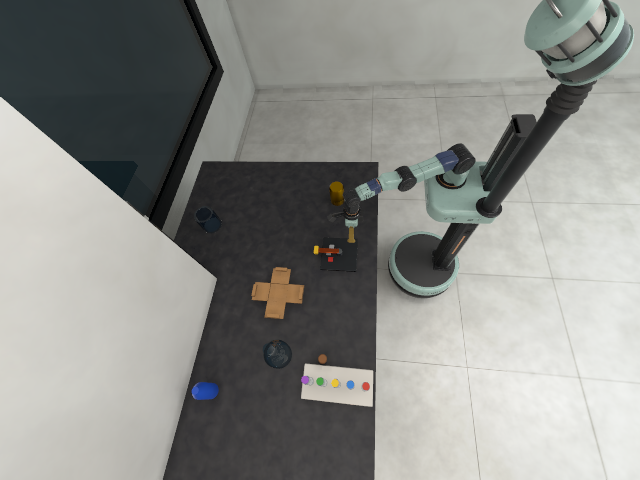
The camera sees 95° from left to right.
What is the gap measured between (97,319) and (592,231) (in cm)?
280.2

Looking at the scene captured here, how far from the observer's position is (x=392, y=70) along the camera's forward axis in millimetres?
2849

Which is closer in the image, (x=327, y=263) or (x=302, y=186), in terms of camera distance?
(x=327, y=263)

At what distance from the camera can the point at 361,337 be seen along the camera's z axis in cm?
116.8

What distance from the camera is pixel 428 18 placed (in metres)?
2.433

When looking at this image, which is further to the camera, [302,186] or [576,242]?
[576,242]

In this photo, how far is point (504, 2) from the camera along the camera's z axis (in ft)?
7.504

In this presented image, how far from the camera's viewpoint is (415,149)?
2.565 meters

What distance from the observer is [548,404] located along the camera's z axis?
1629 millimetres

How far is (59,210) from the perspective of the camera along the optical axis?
2.084 ft

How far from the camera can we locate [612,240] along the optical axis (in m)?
2.015

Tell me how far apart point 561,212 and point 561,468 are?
1.599 metres

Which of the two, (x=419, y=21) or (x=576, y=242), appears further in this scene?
(x=419, y=21)

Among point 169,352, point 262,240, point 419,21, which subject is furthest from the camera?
point 419,21

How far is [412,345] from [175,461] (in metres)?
1.354

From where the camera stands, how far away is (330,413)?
3.475 feet

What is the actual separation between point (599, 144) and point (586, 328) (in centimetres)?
158.3

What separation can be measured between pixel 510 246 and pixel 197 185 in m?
2.088

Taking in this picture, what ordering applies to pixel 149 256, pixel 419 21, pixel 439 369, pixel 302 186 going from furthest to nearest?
pixel 419 21
pixel 439 369
pixel 302 186
pixel 149 256

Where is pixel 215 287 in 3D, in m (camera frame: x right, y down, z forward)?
(-0.471, 0.214, 1.332)

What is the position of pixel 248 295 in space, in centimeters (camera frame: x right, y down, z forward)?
(-31.4, 24.4, 129.8)

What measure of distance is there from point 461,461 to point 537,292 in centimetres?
111.6

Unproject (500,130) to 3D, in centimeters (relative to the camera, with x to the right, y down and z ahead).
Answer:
(156.8, -95.1, 256.4)
